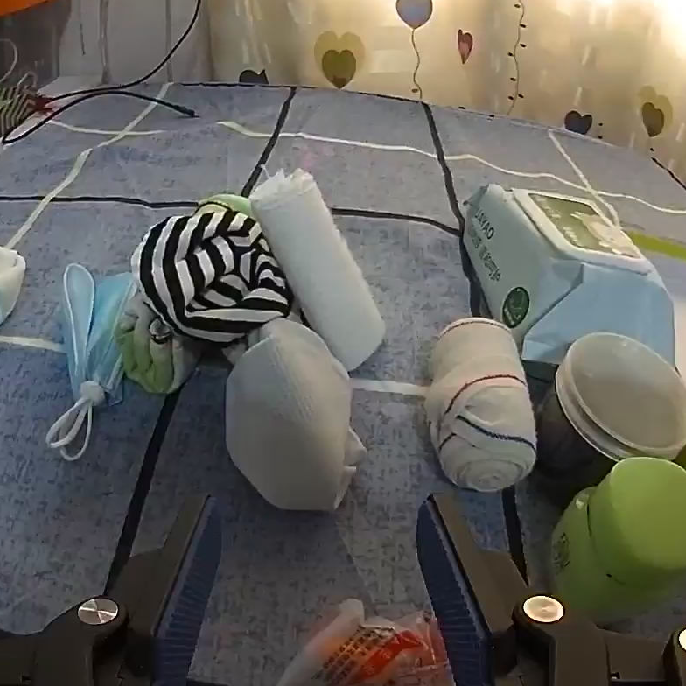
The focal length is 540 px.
Quick one: the grey roll at (291, 421) wider than 1.3 inches? Yes or no? Answer: Yes.
Imagine sliding the crinkly snack packet at (379, 684) to where the grey roll at (291, 421) is: how far left/right, up/down and forward/back does it go, by the camera's axes? I need it in inches. Answer: Left by 1.1 inches; up by 3.2 inches; forward by 2.2 inches.
From where the camera sits, is the crinkly snack packet farther or closer than the long white roll at (318, 260)? Answer: Closer.
